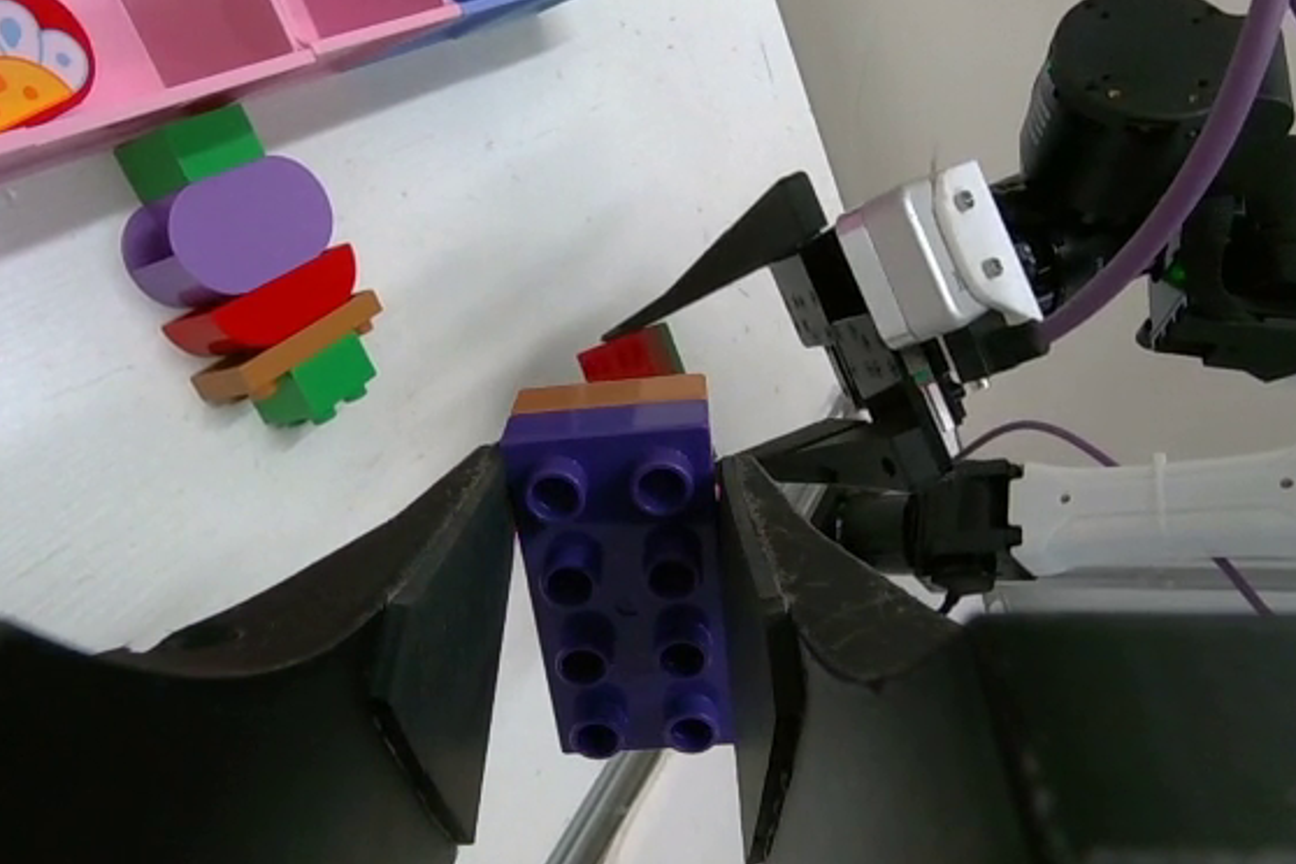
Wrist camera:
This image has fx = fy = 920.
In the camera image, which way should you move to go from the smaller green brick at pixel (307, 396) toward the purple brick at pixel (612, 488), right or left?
Right

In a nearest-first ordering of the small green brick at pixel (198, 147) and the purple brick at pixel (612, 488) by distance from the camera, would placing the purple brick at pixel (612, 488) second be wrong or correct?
Wrong

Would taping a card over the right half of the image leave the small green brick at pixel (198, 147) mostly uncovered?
Yes

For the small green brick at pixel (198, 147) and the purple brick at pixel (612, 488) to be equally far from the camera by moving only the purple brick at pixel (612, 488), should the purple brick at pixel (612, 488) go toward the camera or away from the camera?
Away from the camera

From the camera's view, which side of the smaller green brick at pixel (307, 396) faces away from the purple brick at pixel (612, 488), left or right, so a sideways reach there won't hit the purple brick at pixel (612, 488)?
Left

